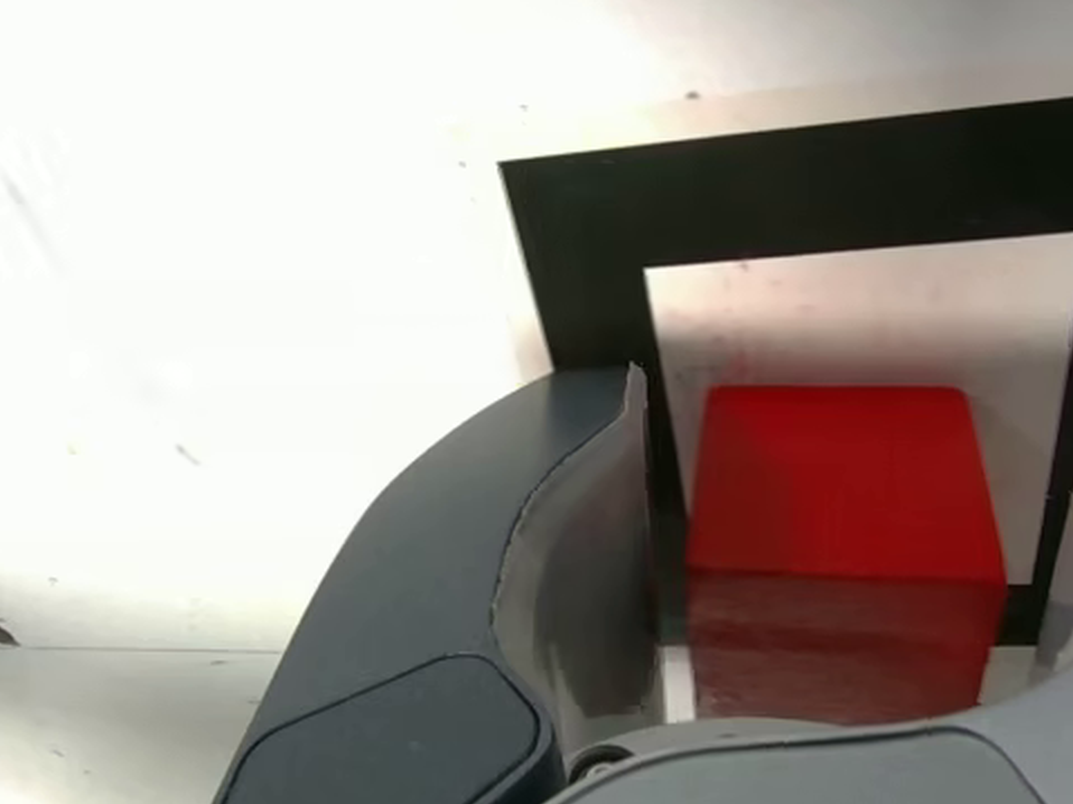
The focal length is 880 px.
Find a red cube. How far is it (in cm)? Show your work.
Pixel: (847, 590)
Edge pixels: (688, 555), (1000, 555)
Size in pixels = 1000 - 688 = 312 px
True size ≈ 3.9 cm
Depth = focal length × true size / size in pixels = 880 × 3.9 / 312 = 11.0 cm
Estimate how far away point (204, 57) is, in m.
0.118
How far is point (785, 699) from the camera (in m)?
0.125
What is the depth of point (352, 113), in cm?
12.1
